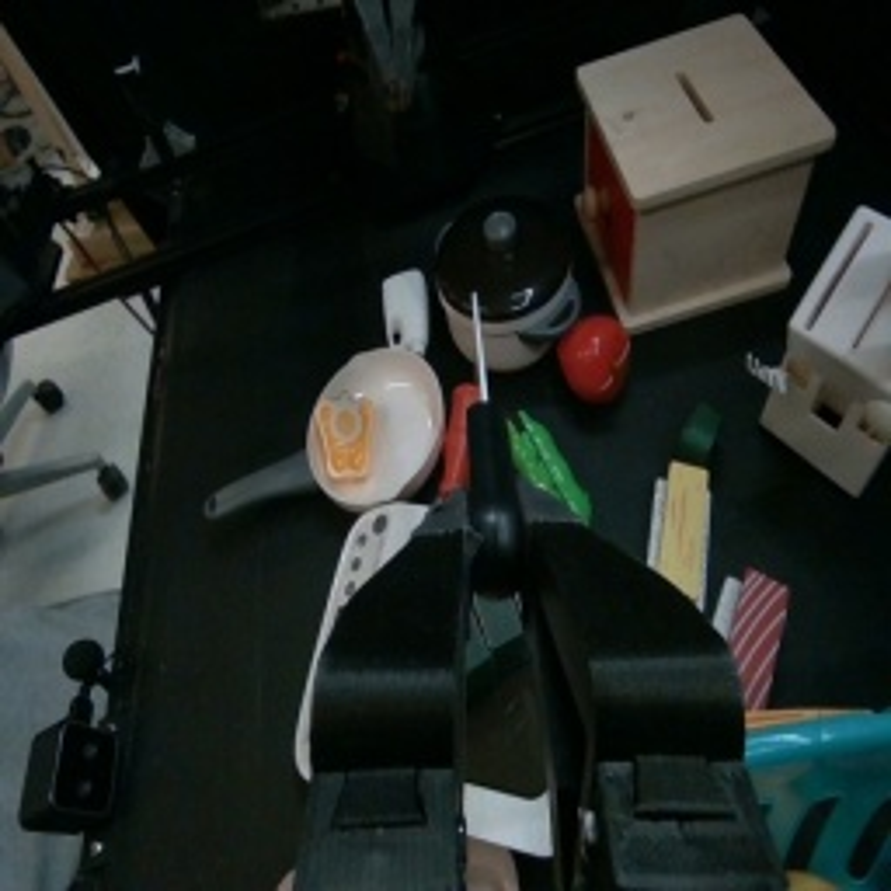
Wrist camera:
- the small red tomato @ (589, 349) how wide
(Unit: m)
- 0.054 m
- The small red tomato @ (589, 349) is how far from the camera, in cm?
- 42.7 cm
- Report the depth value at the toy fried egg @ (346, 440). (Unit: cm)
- 45.8 cm
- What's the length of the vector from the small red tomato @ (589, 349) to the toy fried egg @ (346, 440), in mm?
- 205 mm
